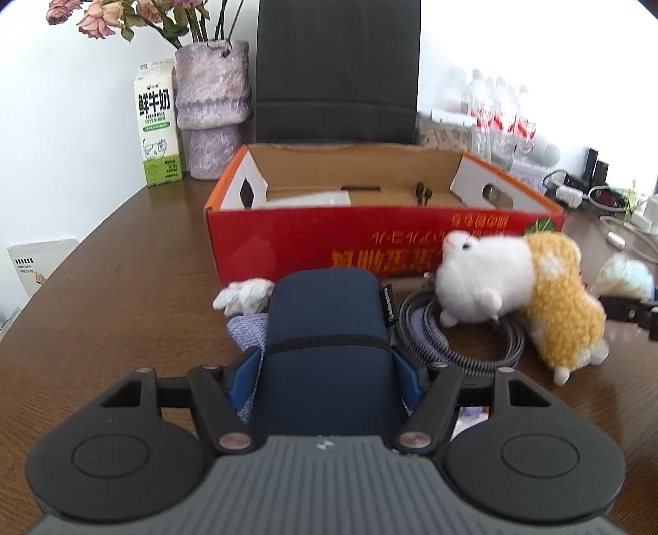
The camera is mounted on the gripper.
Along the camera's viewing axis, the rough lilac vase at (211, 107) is forty centimetres out.
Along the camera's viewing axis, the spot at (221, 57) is thirty-six centimetres out.
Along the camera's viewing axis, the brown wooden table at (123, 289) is twenty-four centimetres out.
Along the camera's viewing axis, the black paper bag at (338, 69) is thirty-nine centimetres out.
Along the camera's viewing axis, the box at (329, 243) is twenty-two centimetres out.
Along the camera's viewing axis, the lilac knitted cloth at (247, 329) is seventeen centimetres out.
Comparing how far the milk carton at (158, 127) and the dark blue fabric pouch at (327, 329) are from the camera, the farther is the milk carton.
